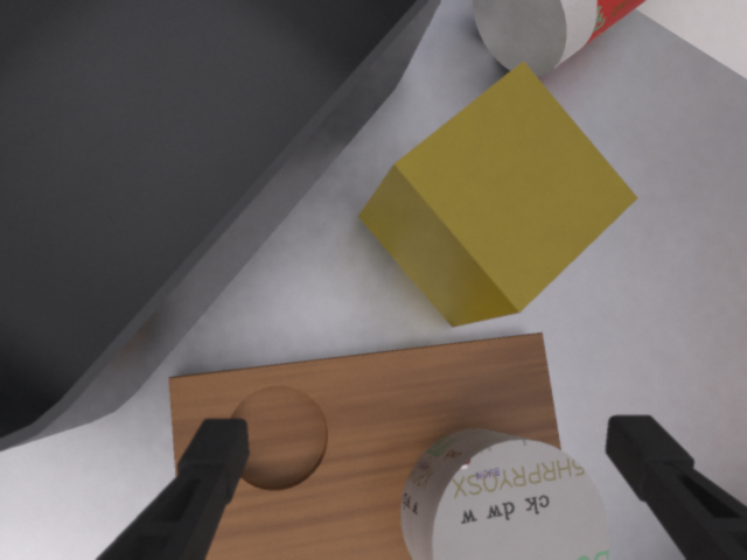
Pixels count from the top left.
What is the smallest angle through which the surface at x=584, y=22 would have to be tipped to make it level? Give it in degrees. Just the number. 52
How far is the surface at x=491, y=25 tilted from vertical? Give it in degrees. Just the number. 0
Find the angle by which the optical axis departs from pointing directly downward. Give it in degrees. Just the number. 15
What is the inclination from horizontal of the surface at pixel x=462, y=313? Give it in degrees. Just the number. 90
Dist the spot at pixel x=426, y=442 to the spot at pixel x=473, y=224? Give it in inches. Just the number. 2.8
